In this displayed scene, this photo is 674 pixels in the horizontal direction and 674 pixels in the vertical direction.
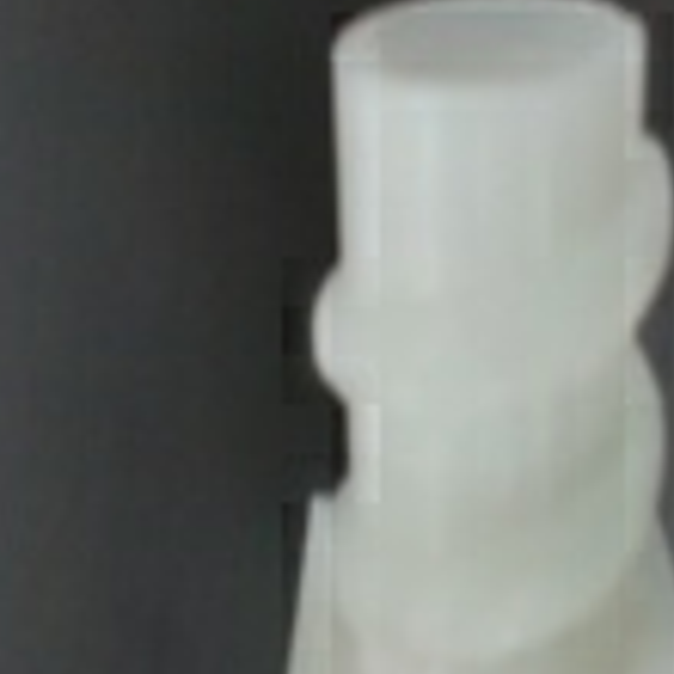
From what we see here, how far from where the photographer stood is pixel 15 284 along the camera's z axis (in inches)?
5.26

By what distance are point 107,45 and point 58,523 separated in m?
0.040

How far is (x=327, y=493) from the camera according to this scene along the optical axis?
0.135m

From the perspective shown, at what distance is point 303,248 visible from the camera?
12.8 cm

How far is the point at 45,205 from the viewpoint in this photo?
0.429 ft

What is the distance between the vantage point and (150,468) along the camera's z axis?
0.137 metres

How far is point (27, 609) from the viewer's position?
0.144m

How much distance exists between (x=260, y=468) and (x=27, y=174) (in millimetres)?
36

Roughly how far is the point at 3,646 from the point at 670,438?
0.097 m

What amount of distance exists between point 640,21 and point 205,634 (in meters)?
0.077

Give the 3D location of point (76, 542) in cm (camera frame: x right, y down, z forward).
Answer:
(-3.7, 1.6, 14.1)

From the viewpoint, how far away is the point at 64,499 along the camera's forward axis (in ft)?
0.458

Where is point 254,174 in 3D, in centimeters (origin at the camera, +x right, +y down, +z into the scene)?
(-1.0, -1.2, 12.7)

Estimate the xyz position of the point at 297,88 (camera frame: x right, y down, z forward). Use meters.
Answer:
(-0.005, -0.017, 0.124)

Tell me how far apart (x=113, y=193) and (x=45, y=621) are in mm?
39

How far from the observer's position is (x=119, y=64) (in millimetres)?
126

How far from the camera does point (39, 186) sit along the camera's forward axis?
0.427ft
